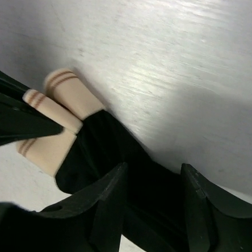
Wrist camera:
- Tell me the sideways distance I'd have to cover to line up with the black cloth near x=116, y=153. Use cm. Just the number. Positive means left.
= 2.3
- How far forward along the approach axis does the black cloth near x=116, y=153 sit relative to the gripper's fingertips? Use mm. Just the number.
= 6
